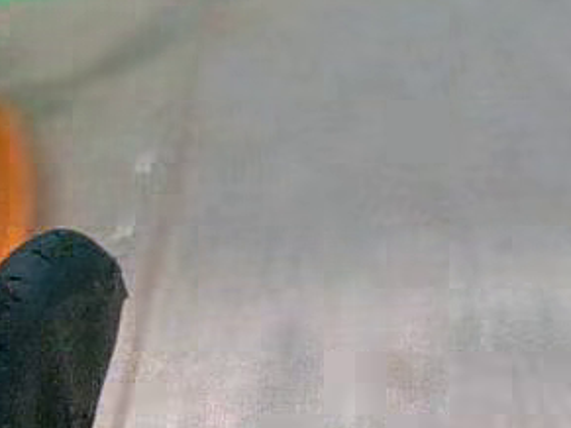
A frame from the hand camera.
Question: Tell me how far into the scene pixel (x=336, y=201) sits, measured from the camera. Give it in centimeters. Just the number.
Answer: 26.4

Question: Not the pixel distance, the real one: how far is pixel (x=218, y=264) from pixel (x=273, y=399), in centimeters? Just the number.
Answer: 5.6

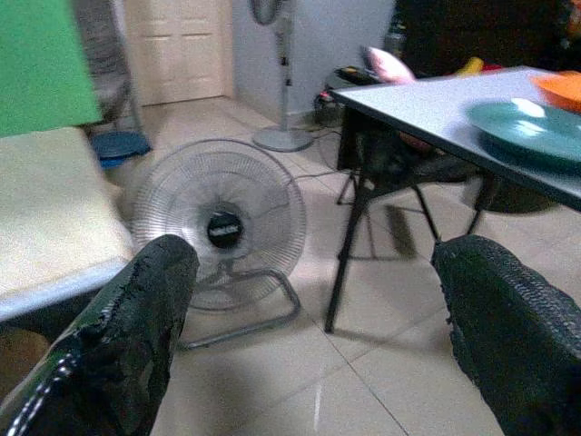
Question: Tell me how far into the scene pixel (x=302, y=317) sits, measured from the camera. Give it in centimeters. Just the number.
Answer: 107.5

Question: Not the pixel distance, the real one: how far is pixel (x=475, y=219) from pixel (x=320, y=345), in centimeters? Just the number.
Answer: 59.2

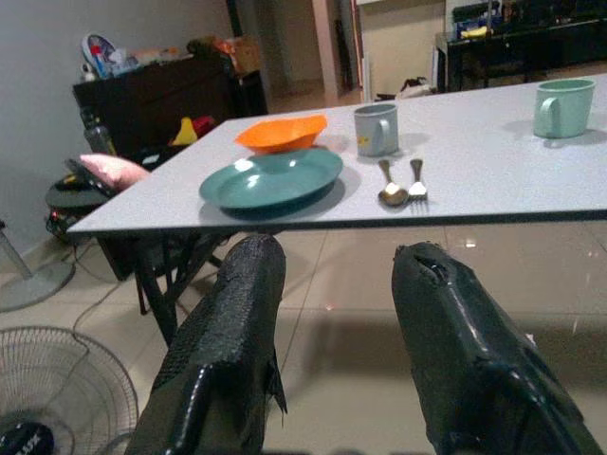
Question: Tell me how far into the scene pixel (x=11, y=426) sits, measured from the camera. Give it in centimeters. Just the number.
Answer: 68.9

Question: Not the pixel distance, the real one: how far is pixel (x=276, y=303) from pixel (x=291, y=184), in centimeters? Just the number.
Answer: 54.8

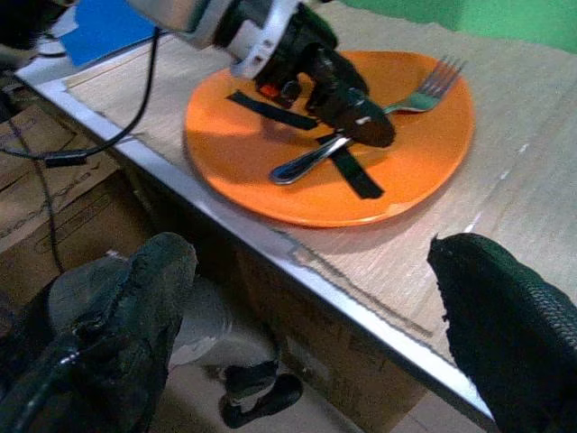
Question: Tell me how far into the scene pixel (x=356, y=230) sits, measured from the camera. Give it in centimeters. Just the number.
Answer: 22.8

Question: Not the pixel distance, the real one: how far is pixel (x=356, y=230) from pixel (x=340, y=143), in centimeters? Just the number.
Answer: 7.1

